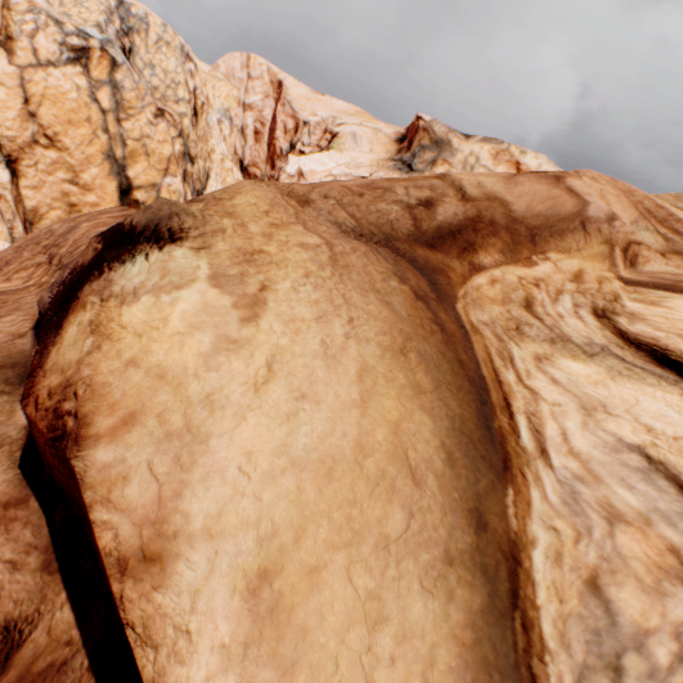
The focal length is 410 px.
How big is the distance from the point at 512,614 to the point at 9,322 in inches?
287

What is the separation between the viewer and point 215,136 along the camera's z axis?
39870mm

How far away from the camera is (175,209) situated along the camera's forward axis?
3055 millimetres

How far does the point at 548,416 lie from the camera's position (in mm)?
3299

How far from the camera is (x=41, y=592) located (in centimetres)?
355

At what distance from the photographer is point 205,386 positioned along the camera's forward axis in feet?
7.12

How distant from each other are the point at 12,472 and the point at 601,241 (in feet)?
25.7

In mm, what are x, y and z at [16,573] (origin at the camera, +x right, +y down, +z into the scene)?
(-3008, 2135, 3580)

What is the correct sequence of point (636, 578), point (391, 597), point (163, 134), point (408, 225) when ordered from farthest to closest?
point (163, 134) > point (408, 225) > point (636, 578) > point (391, 597)

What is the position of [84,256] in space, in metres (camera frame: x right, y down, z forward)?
(-1.94, -0.64, 2.97)

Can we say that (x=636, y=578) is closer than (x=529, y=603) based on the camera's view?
No

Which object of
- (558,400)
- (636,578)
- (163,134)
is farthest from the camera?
(163,134)

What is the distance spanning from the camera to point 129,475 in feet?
6.18

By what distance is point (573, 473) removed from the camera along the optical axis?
2954mm

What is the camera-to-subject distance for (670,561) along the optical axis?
2.49m

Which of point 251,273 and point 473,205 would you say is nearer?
point 251,273

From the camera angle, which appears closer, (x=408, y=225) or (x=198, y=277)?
(x=198, y=277)

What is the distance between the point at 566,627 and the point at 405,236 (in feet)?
14.0

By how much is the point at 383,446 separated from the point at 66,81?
3032 cm

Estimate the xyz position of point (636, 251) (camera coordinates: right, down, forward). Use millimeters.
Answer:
(4299, -1324, 6379)

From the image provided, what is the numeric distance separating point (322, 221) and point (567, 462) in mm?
3427

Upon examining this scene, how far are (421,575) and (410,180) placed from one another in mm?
5784

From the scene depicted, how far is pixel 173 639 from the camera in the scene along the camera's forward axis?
1.61m
